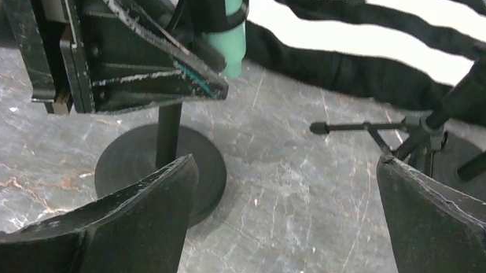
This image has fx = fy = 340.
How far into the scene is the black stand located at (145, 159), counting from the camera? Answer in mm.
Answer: roughly 324 mm
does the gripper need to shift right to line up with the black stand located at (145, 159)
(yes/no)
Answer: no
